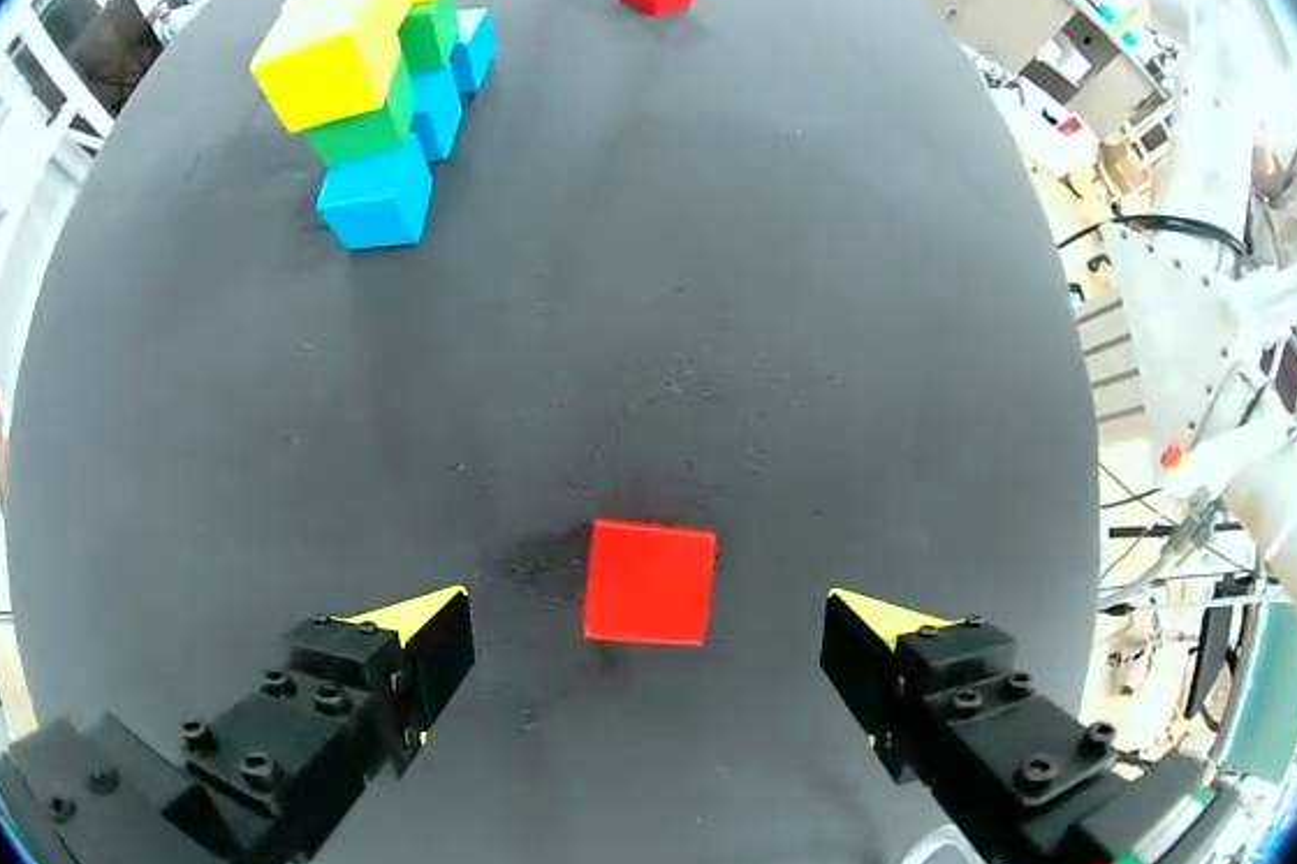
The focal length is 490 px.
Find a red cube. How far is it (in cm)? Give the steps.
Position in the image: (651, 570)
Edges: (586, 578), (709, 590)
Span in pixels = sqrt((709 - 586)^2 + (590 - 578)^2) = 124 px
True span: about 3.1 cm
Depth = focal length * true span / span in pixels = 490 * 3.1 / 124 = 12.2 cm
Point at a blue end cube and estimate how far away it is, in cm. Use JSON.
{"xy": [374, 198], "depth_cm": 12.5}
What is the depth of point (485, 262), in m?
0.157
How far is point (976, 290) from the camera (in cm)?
18.8
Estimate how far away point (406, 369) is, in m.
0.147
